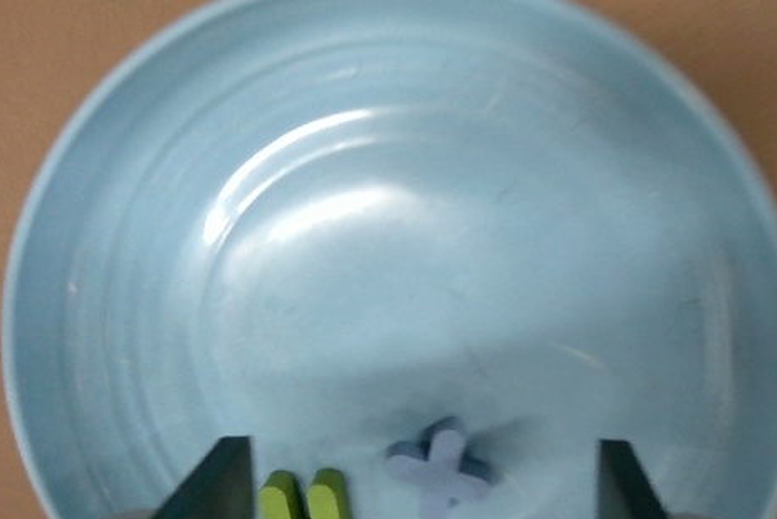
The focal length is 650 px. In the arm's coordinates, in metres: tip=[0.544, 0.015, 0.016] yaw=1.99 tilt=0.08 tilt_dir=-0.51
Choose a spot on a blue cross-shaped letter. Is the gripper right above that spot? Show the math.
Blue cross-shaped letter: pixel (435, 464)
Spot straight below the gripper: (432, 449)
Offset right in the image ≈ 0.001 m
Offset up in the image ≈ -0.005 m
Image right, in the arm's axes = (cos(yaw), sin(yaw)) = (cos(1.99), sin(1.99)) = (-0.407, 0.913)
Image up, in the arm's axes = (-sin(yaw), cos(yaw)) = (-0.913, -0.407)
Move = offset right × image right + offset up × image up = 0.001 × (-0.407, 0.913) + (-0.005) × (-0.913, -0.407) = (0.004, 0.003) m
Target = tip + move = (0.544, 0.015) + (0.004, 0.003) = (0.548, 0.018) m
Length of the move = √(0.004² + 0.003²) = 0.005 m
Lined up (within 0.02 m)? 0.005 < 0.02, so yes
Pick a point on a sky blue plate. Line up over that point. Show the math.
Sky blue plate: pixel (383, 199)
Spot straight below the gripper: (432, 449)
Offset right in the image ≈ -0.011 m
Offset up in the image ≈ 0.071 m
Image right, in the arm's axes = (cos(yaw), sin(yaw)) = (cos(1.99), sin(1.99)) = (-0.407, 0.913)
Image up, in the arm's axes = (-sin(yaw), cos(yaw)) = (-0.913, -0.407)
Move = offset right × image right + offset up × image up = -0.011 × (-0.407, 0.913) + 0.071 × (-0.913, -0.407) = (-0.060, -0.039) m
Target = tip + move = (0.544, 0.015) + (-0.060, -0.039) = (0.484, -0.024) m
Length of the move = √((-0.060)² + (-0.039)²) = 0.072 m
Lined up to begin with (within 0.02 m)? 0.072 ≥ 0.02, so no
